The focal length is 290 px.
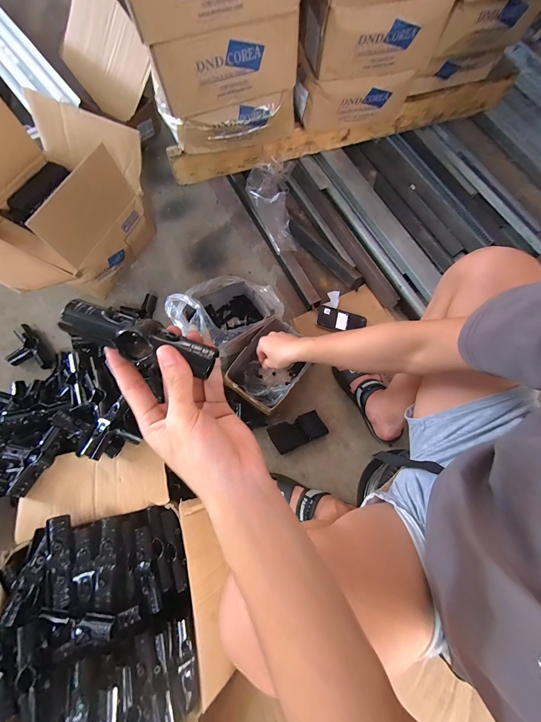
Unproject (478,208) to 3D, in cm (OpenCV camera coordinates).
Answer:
(68.0, -49.8, 94.1)

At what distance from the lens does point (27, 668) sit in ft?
1.350

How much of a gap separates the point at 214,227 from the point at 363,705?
1034mm

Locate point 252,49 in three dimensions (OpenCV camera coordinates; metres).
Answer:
(-0.040, -0.685, 0.632)

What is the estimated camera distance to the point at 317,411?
747mm

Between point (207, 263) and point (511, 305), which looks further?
point (207, 263)

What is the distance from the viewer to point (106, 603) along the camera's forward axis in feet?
1.511

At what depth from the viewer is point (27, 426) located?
1.931 ft

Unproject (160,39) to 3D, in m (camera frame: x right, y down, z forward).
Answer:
(-0.215, -0.632, 0.566)

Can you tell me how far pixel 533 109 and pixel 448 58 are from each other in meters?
0.723

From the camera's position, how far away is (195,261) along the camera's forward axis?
0.891m

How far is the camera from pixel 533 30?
3.880 feet

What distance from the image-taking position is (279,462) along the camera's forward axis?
702mm

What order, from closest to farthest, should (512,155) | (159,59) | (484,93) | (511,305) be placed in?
(511,305) → (159,59) → (484,93) → (512,155)

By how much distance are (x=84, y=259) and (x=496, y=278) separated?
2.800 ft

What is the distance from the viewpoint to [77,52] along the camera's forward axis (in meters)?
0.924

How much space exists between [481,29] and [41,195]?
1263 mm

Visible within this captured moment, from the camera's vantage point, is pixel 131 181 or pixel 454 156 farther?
pixel 454 156

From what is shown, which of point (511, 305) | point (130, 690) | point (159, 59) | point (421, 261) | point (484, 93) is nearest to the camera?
point (511, 305)

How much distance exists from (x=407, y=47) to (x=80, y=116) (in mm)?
829

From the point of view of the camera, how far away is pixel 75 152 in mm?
761

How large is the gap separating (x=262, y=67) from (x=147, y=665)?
3.869ft

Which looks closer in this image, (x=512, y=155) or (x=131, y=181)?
(x=131, y=181)
